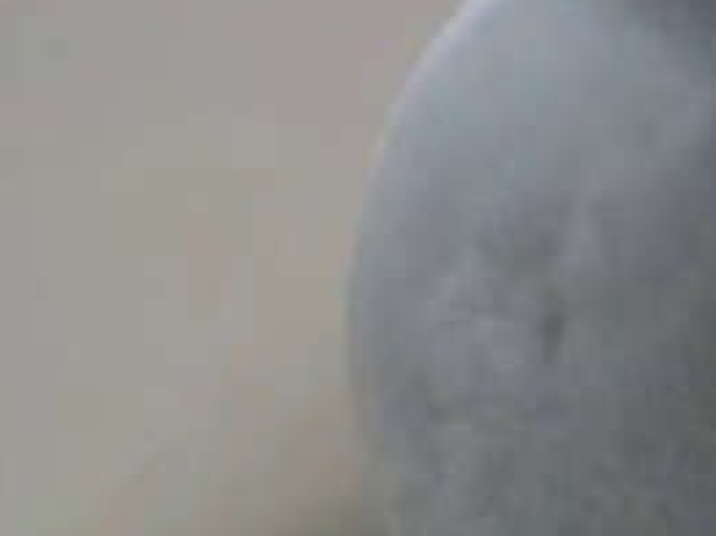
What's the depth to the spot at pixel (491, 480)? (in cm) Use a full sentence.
The camera is separated from the spot at pixel (491, 480) by 6.4 centimeters.

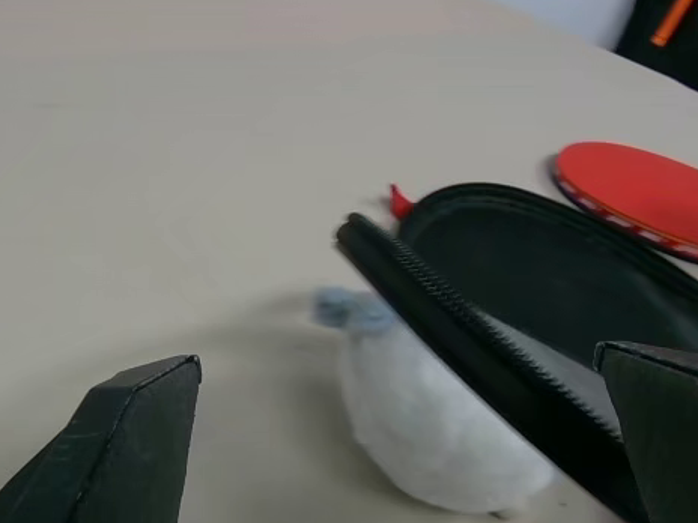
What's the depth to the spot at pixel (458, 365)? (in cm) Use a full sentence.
The camera is separated from the spot at pixel (458, 365) by 11.4 centimeters.

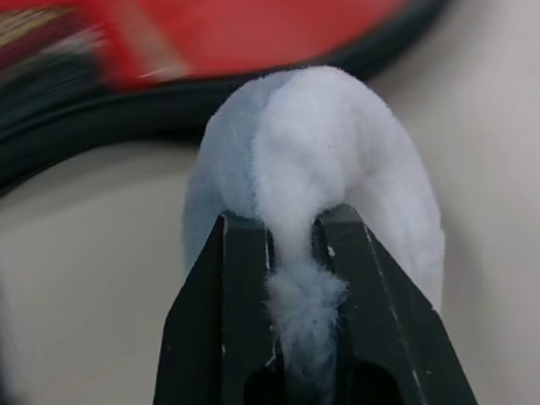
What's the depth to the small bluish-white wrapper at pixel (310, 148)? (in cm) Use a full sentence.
The camera is separated from the small bluish-white wrapper at pixel (310, 148) by 8.5 centimeters.

